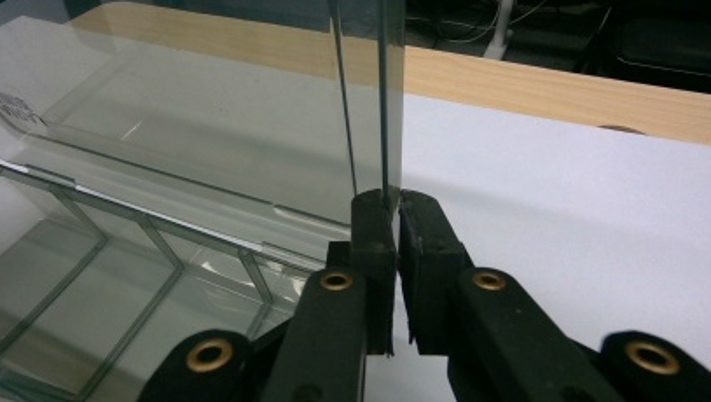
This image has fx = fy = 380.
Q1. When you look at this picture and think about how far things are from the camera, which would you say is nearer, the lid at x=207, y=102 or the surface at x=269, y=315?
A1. lid at x=207, y=102

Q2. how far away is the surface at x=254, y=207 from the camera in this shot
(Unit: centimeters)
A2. 13.9

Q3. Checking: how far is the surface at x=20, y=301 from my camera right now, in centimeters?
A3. 17.4

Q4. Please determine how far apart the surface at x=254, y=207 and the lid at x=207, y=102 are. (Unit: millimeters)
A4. 49

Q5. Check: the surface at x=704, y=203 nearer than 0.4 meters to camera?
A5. yes

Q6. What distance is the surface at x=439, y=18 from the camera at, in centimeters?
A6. 159.2

